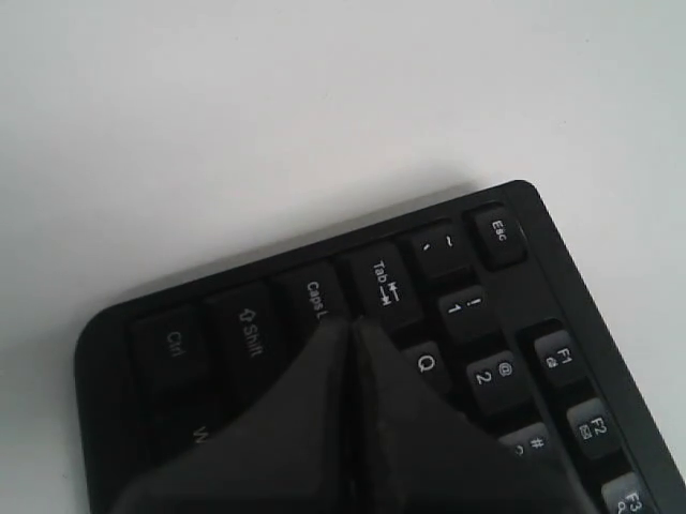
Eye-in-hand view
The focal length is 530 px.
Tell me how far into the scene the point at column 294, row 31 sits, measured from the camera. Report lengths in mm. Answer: 192 mm
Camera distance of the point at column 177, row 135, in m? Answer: 0.172 m
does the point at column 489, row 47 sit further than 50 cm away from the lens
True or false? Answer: false
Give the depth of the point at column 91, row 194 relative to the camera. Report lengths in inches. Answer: 6.4 in
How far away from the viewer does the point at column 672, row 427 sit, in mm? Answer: 165 mm
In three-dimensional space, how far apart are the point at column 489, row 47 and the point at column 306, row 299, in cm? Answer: 12.7 cm
